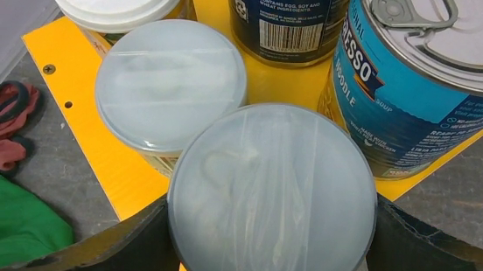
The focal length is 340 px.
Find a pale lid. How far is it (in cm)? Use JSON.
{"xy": [174, 73], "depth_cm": 15.3}
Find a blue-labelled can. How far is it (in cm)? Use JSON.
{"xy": [448, 38], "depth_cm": 11.8}
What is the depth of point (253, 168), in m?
0.122
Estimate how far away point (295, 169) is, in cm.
12.3
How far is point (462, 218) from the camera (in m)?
0.558
